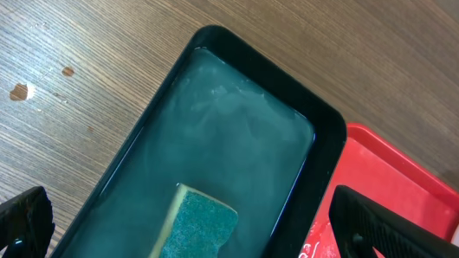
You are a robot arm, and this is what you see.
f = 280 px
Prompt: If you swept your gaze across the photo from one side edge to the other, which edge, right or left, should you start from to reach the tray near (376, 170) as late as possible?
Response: left

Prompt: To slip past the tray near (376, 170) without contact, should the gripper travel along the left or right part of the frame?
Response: left

